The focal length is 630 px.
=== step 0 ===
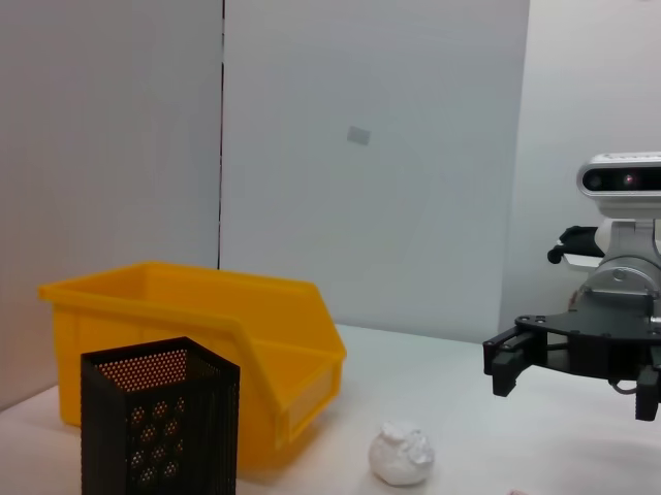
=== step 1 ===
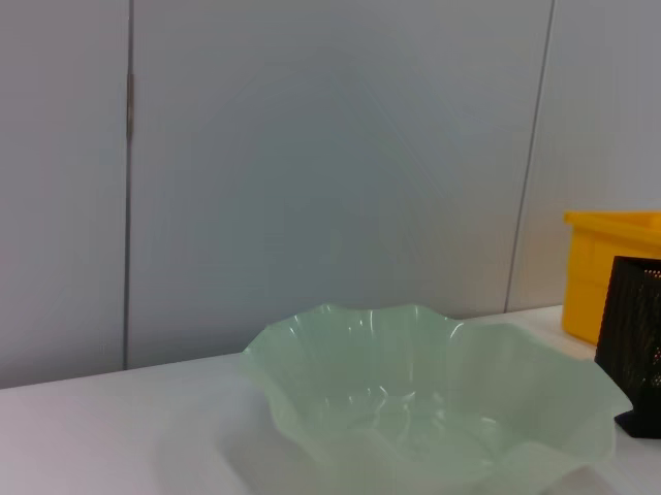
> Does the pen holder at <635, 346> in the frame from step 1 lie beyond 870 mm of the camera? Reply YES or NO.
NO.
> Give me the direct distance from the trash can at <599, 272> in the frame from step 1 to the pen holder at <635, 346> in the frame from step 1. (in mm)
Around 161 mm.
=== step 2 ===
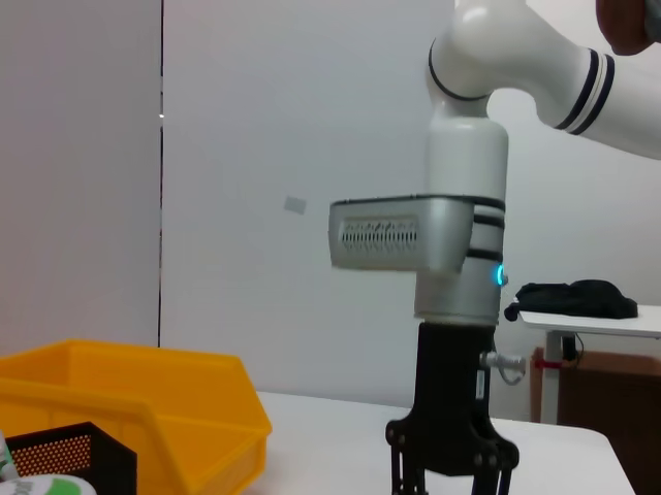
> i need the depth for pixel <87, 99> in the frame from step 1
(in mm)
Around 420 mm.
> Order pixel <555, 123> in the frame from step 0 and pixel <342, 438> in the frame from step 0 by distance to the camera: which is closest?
Pixel <342, 438> in the frame from step 0.
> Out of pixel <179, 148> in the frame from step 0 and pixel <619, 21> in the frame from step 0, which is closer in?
Pixel <179, 148> in the frame from step 0.
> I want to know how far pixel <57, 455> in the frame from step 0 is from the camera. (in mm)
Around 477 mm.
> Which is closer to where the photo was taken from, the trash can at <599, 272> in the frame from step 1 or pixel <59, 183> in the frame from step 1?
Pixel <59, 183> in the frame from step 1.
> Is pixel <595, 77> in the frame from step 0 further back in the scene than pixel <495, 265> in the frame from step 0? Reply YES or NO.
YES.
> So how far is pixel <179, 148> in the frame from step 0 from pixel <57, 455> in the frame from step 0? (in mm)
Around 417 mm.
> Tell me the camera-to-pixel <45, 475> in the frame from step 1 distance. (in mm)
Around 332 mm.
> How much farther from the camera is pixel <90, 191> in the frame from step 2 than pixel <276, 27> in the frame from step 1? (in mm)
267 mm.
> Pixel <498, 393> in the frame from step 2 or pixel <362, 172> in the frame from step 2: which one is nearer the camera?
Pixel <362, 172> in the frame from step 2.
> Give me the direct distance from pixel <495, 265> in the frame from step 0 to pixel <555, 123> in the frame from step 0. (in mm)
Around 1898 mm.
